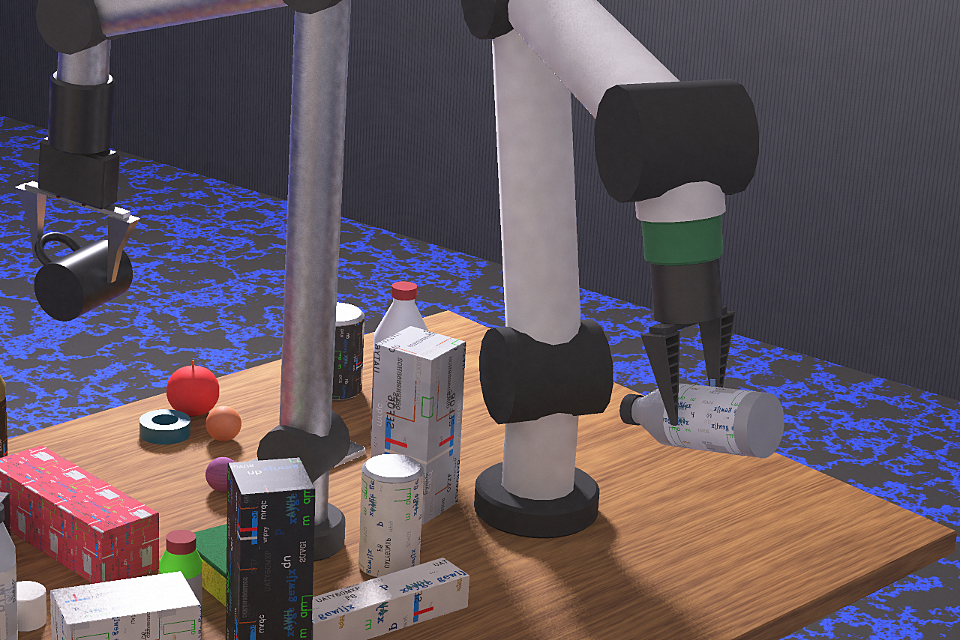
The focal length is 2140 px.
**From the camera, how far is the bottle at (711, 420)?**
It's about 6.6 ft away.

**From the camera, how far is the box at (79, 517)?**
It's about 7.3 ft away.

**From the camera, how far is the surface at (581, 87)?**
It's about 6.9 ft away.

**From the camera, how far is the ball at (218, 474)?**
It's about 8.0 ft away.

**From the camera, how far is the surface at (115, 512)?**
It's about 7.4 ft away.

**From the camera, how far is the surface at (769, 123)?**
It's about 16.2 ft away.

**Camera-to-surface at (745, 279) range?**
Approximately 16.7 ft.

**Can you tell if the surface at (448, 497) is more than 20 ft away from the camera?**
No

